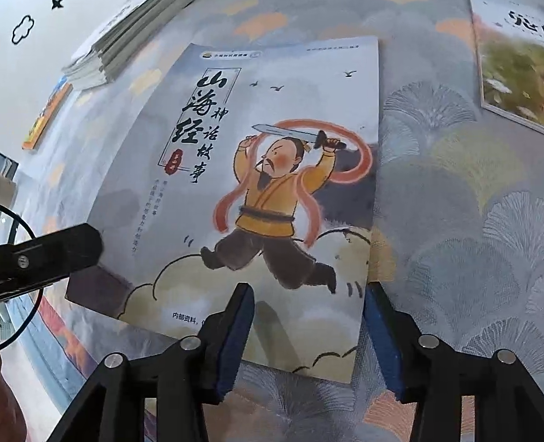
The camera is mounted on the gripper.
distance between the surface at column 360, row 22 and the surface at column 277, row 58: 0.080 meters
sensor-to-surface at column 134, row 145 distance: 0.215 meters
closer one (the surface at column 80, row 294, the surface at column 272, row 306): the surface at column 272, row 306
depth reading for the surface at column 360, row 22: 0.176 meters
